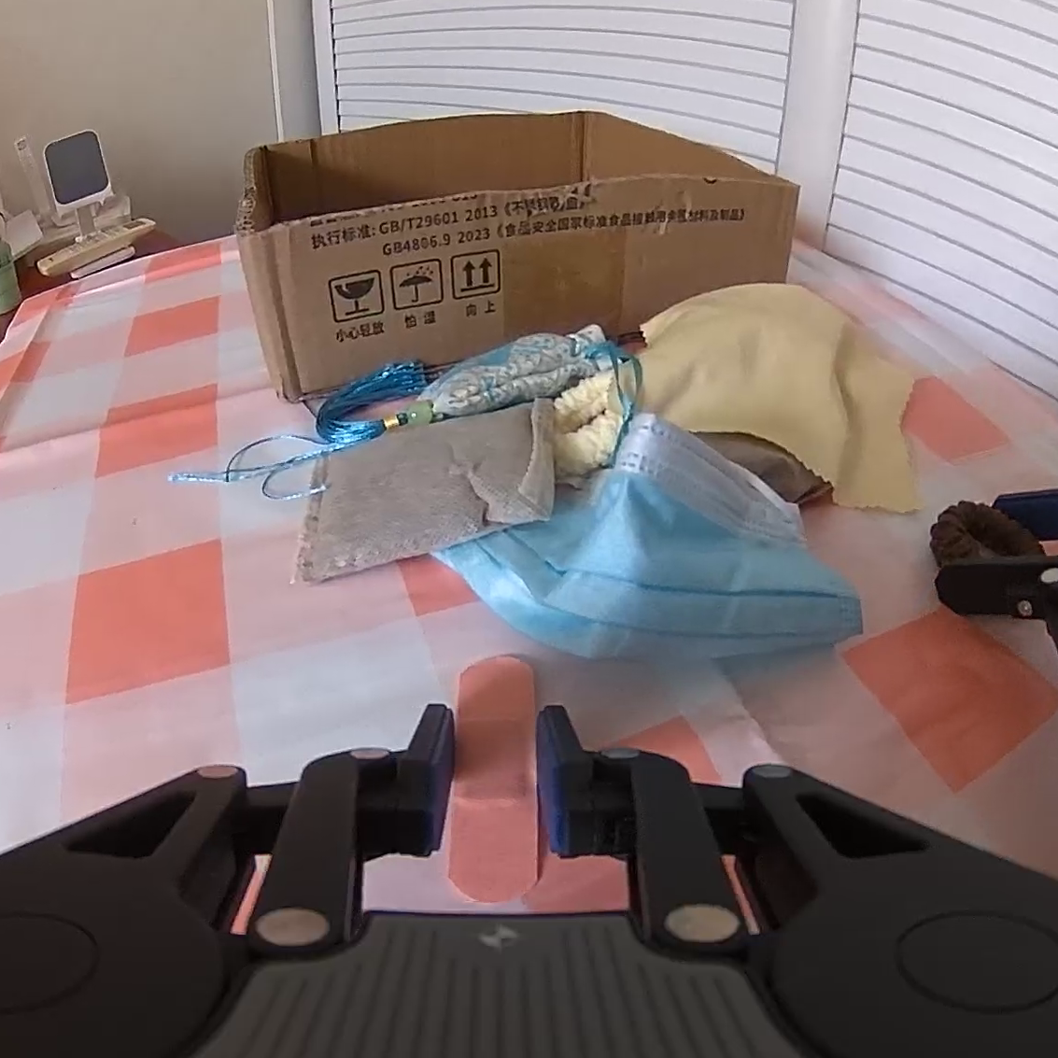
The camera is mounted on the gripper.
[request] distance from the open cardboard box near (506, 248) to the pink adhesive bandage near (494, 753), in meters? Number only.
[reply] 0.197
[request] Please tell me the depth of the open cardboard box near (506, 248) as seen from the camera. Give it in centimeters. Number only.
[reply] 25.8
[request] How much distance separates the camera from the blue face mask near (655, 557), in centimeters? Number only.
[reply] 15.2
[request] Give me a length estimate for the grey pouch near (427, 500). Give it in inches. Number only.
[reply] 3.3
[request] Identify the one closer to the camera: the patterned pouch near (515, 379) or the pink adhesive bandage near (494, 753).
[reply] pink adhesive bandage
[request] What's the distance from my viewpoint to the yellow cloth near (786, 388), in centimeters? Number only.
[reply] 23.3
